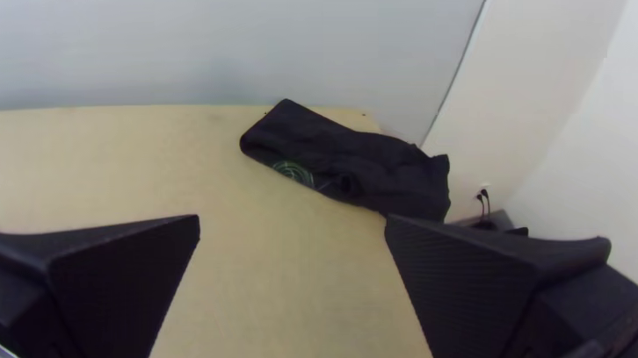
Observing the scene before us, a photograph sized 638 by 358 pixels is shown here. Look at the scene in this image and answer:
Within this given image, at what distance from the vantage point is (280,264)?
0.353 metres

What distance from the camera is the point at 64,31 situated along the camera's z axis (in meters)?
0.364

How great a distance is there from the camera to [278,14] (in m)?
0.487

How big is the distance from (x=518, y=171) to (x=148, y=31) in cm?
153.3

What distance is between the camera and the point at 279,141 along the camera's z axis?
43.8 centimetres

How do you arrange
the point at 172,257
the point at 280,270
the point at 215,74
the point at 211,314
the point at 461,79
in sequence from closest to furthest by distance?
the point at 172,257 < the point at 211,314 < the point at 280,270 < the point at 215,74 < the point at 461,79

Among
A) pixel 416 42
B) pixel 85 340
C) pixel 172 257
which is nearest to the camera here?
pixel 85 340

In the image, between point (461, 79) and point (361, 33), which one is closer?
point (361, 33)

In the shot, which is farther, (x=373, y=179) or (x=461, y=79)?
(x=461, y=79)

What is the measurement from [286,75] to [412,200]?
0.367m

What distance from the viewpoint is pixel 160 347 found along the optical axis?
0.248 meters

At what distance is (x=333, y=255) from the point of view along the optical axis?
376mm

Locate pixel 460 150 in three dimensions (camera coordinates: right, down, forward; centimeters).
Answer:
(48.9, -8.8, 96.1)

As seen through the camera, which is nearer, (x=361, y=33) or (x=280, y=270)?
(x=280, y=270)

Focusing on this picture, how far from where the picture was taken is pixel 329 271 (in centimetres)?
36.0

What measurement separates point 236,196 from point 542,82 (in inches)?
41.98

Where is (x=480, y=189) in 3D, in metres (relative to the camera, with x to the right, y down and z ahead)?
(0.731, 0.062, 1.232)

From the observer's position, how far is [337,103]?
2.241 ft

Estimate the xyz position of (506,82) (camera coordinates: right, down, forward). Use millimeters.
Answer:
(589, -280, 769)

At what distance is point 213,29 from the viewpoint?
47.3 cm

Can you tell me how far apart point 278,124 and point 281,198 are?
0.399ft

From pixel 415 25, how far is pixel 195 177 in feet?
1.760

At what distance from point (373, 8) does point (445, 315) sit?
0.589 meters
